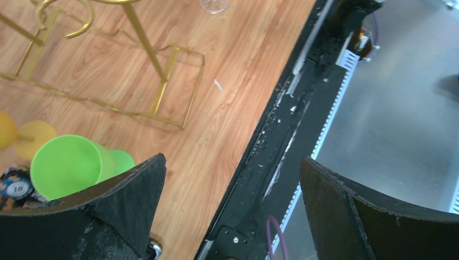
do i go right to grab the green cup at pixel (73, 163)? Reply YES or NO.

NO

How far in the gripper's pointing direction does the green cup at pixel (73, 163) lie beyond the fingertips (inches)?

The gripper's remaining advance to be level with the green cup at pixel (73, 163) is 3.9 in.

